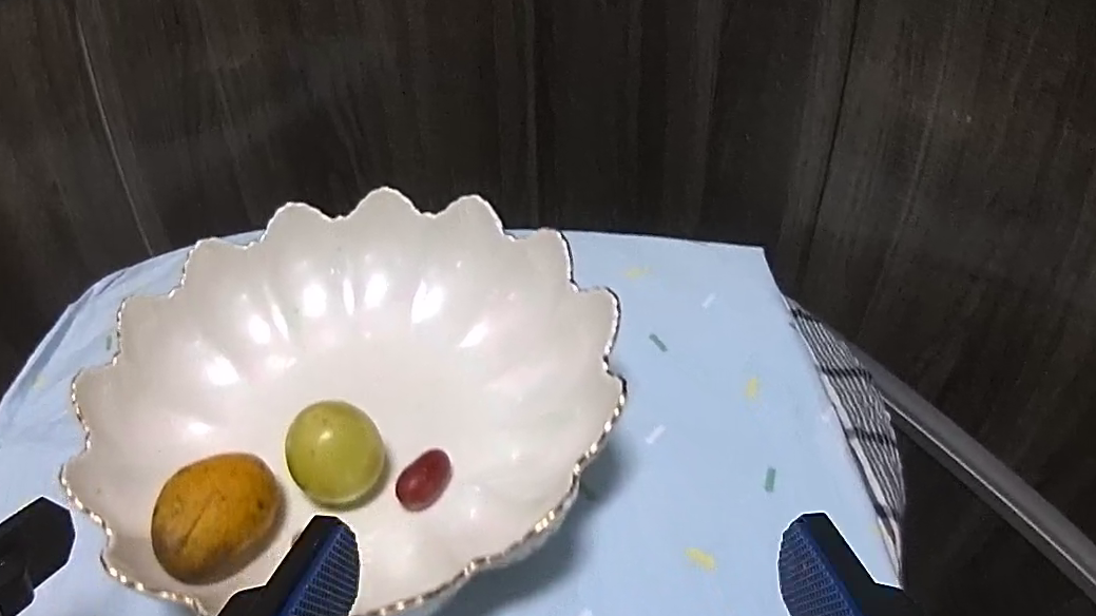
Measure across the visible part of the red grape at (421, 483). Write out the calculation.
True size ≈ 3.1 cm
Endpoints: (399, 502), (450, 460)
Size in pixels = √((450 − 399)² + (502 − 460)²) = 66 px
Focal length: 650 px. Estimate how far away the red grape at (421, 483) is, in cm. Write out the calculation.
Depth = focal length × true size ÷ size in pixels = 650 × 3.1 ÷ 66 = 30.5 cm
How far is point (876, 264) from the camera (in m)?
0.40
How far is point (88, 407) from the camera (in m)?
0.26
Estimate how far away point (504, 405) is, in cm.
34.1
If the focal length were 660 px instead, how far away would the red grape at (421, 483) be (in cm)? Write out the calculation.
Depth = focal length × true size ÷ size in pixels = 660 × 3.1 ÷ 66 = 31.0 cm
